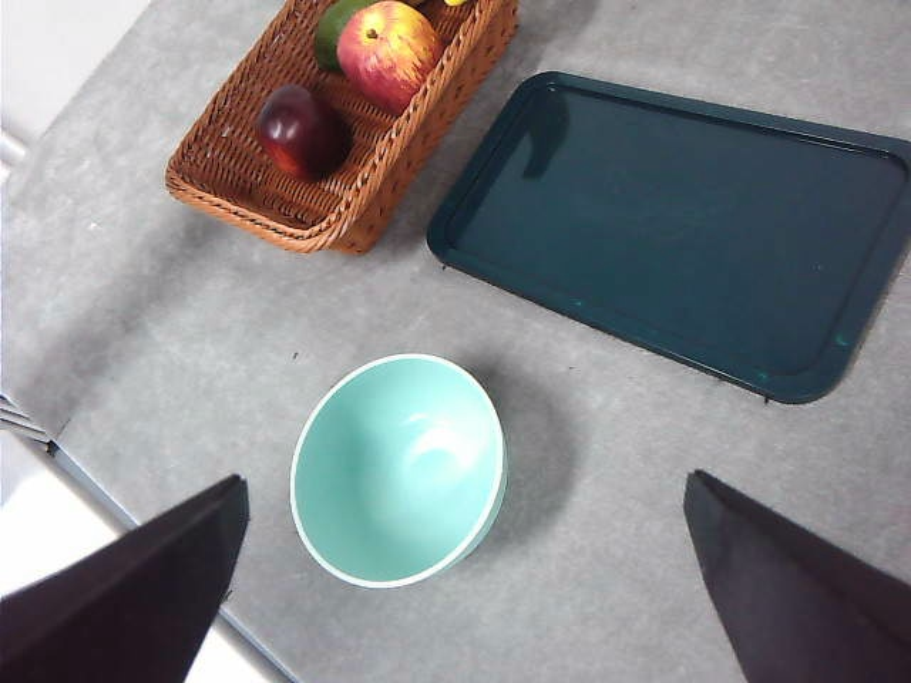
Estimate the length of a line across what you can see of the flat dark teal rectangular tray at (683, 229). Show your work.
Real span ≈ 26.9 cm
Edge pixels: (492, 128), (885, 290)
Span in pixels = √((885 - 492)² + (290 - 128)²) = 425 px
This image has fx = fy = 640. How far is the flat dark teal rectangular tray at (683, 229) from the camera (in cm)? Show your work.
Distance from the camera = focal length · real span / span in pixels = 640 · 26.9 / 425 = 40.5 cm
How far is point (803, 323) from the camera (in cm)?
33.2
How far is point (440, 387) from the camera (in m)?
0.356
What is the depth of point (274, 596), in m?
0.383
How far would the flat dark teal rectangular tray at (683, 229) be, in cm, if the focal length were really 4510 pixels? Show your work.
Distance from the camera = focal length · real span / span in pixels = 4510 · 26.9 / 425 = 285.5 cm
